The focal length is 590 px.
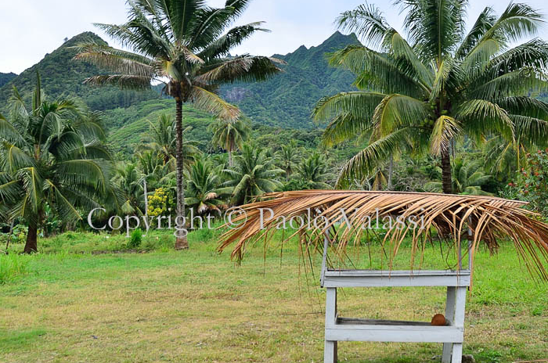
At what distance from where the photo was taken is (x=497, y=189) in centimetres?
3265

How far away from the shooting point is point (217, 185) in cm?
3042

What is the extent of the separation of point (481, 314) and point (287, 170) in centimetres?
3486

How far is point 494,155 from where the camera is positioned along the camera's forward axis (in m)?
28.2

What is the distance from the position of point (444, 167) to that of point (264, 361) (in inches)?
440

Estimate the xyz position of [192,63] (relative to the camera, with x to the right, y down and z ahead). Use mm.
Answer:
(-2583, -3689, 18855)

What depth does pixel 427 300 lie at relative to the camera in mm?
8672

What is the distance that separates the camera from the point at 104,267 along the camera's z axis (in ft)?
44.8

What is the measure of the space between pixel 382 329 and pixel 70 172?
16193mm

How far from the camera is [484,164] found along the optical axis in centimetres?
3083

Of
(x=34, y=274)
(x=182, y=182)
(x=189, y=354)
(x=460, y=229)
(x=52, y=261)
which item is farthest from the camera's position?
(x=182, y=182)

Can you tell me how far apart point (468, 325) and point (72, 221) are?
1494cm

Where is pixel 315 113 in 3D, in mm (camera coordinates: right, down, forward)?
(1056, -1757, 15517)

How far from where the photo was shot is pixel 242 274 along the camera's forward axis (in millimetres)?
11964

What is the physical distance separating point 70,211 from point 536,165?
578 inches

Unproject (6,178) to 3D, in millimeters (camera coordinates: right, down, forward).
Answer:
(-8437, -82, 18483)

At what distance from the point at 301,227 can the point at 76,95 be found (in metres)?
66.7

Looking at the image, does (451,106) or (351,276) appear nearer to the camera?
(351,276)

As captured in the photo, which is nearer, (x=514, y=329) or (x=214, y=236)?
(x=514, y=329)

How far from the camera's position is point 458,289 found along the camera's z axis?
4.92 meters

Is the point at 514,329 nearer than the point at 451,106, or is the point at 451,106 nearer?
the point at 514,329

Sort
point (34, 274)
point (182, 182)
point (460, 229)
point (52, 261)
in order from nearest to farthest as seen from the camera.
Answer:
point (460, 229) → point (34, 274) → point (52, 261) → point (182, 182)

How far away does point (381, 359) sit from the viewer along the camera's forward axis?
5764 millimetres
